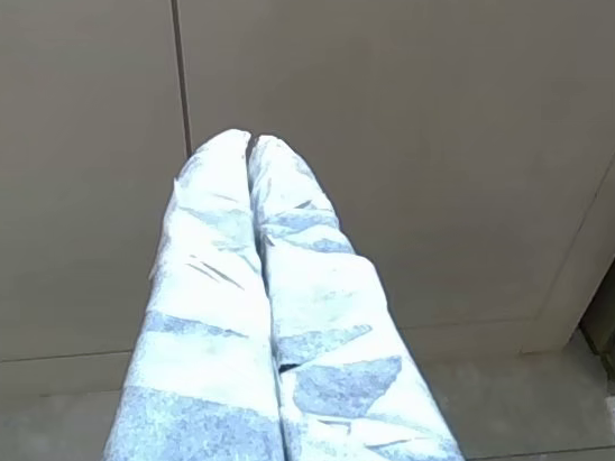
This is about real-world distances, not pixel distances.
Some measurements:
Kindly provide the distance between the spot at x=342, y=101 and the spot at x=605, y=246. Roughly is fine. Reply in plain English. The 3D distance between the spot at x=342, y=101 and the spot at x=605, y=246 comes to 426 mm.
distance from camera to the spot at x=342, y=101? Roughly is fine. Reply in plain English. Looking through the camera, the spot at x=342, y=101 is about 685 mm away.
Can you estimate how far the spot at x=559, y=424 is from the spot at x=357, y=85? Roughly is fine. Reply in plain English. Taking depth into account, the spot at x=357, y=85 and the spot at x=559, y=424 are 589 mm apart.
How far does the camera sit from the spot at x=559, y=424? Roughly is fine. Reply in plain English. The range from the camera to the spot at x=559, y=424 is 1024 mm.
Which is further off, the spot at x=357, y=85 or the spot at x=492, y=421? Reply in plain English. In this photo, of the spot at x=357, y=85 and the spot at x=492, y=421, the more distant one is the spot at x=492, y=421.
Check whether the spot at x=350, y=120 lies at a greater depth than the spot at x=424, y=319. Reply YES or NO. NO.
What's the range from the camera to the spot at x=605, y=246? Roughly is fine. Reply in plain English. The spot at x=605, y=246 has a depth from the camera of 935 mm.
